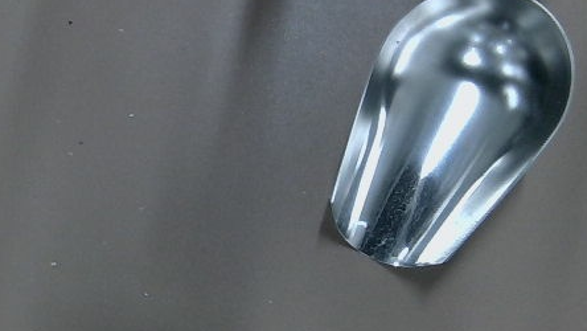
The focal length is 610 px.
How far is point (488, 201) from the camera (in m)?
0.31
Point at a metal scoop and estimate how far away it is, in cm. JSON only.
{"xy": [452, 148], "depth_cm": 31.4}
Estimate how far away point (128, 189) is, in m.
0.35
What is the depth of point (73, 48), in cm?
36.0
